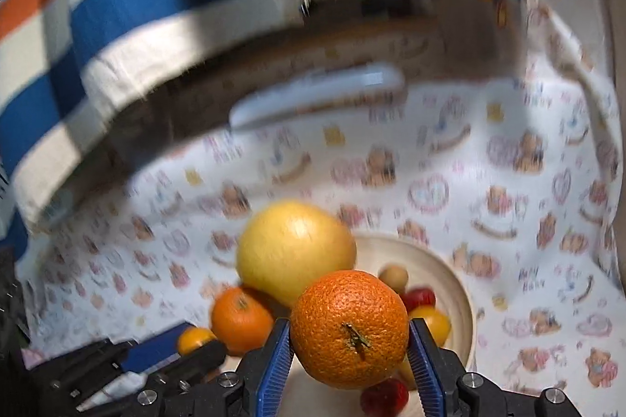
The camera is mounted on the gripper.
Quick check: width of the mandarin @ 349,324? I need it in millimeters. 46
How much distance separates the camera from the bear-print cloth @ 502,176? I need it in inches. 8.2
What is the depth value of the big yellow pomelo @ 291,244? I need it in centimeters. 17.8
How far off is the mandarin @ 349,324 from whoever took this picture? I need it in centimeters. 10.1
